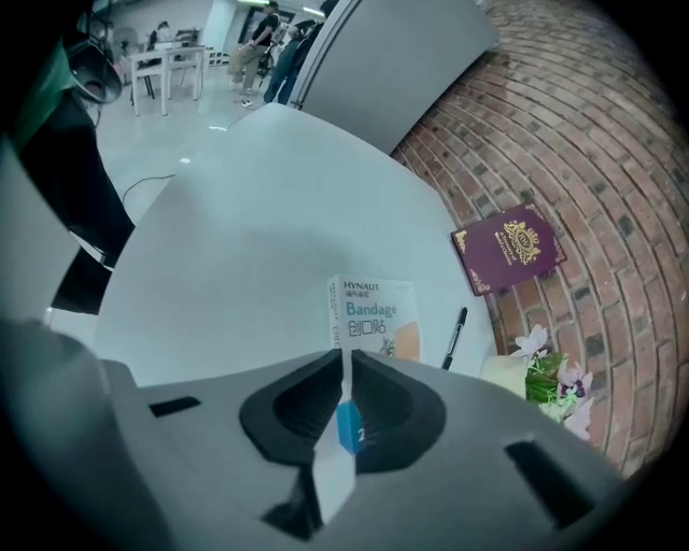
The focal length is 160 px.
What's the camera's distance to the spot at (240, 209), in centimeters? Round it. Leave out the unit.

14

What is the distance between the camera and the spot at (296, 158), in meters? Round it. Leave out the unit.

0.22

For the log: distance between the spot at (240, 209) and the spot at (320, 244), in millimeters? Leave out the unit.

91

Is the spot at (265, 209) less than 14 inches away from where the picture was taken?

Yes.

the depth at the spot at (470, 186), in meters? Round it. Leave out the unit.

0.42

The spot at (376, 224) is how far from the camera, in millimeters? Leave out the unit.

234

